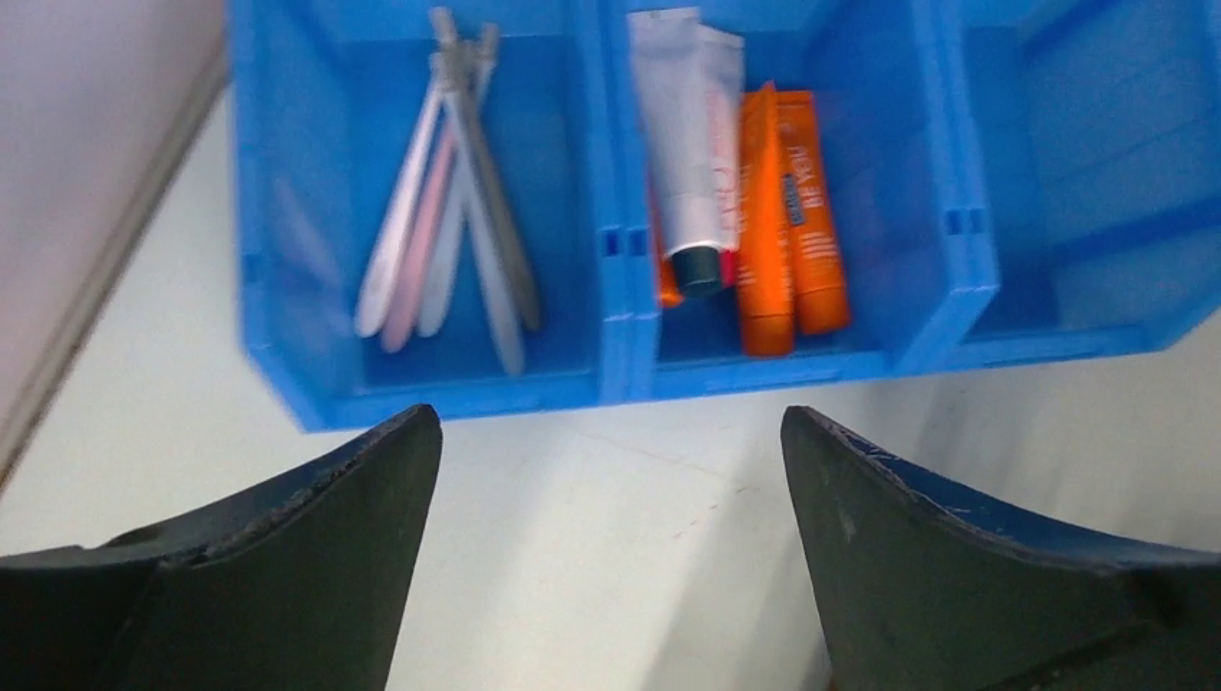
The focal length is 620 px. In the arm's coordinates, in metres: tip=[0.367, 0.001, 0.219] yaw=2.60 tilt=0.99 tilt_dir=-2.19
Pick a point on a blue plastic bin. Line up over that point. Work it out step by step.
Blue plastic bin: at (1020, 114)
Going straight down, the gripper lands at: (571, 422)
Gap right in the image ≈ 0.292 m
Gap up in the image ≈ 0.199 m
Image right, in the arm's axes = (cos(yaw), sin(yaw)) = (cos(2.60), sin(2.60)) = (-0.857, 0.516)
Image up, in the arm's axes = (-sin(yaw), cos(yaw)) = (-0.516, -0.857)
Move = gap right · image right + gap up · image up = 0.292 · (-0.857, 0.516) + 0.199 · (-0.516, -0.857) = (-0.353, -0.020) m
Target = tip + move = (0.367, 0.001) + (-0.353, -0.020) = (0.014, -0.019) m
Distance to move = √((-0.353)² + (-0.020)²) = 0.354 m
Lined up before moving (within 0.02 m)? 0.354 ≥ 0.02, so no
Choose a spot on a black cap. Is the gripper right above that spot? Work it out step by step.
Black cap: at (697, 259)
Going straight down, the gripper lands at: (571, 422)
Gap right in the image ≈ 0.060 m
Gap up in the image ≈ 0.081 m
Image right, in the arm's axes = (cos(yaw), sin(yaw)) = (cos(2.60), sin(2.60)) = (-0.857, 0.516)
Image up, in the arm's axes = (-sin(yaw), cos(yaw)) = (-0.516, -0.857)
Move = gap right · image right + gap up · image up = 0.060 · (-0.857, 0.516) + 0.081 · (-0.516, -0.857) = (-0.093, -0.038) m
Target = tip + move = (0.367, 0.001) + (-0.093, -0.038) = (0.274, -0.037) m
Distance to move = √((-0.093)² + (-0.038)²) = 0.100 m
Lined up (within 0.02 m)? 0.100 ≥ 0.02, so no
